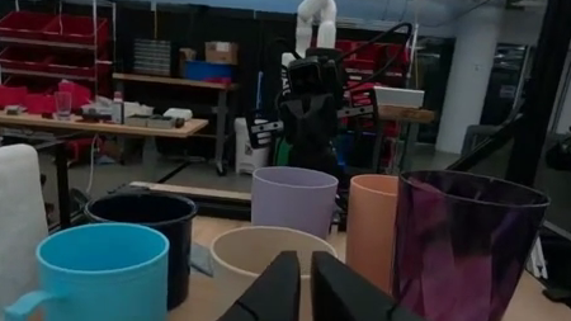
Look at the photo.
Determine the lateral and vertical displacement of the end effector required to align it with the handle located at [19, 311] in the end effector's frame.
15.3cm left, 8.0cm down
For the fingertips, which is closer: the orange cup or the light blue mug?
the light blue mug
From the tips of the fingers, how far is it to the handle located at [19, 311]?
19.8cm
